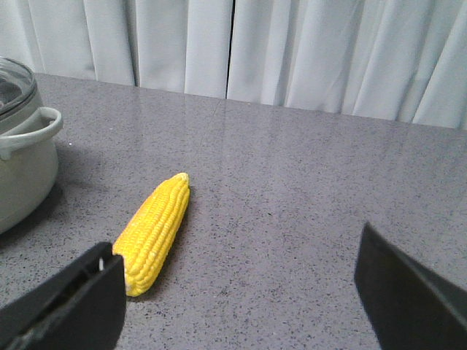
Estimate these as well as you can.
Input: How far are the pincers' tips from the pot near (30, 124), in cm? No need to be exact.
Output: 32
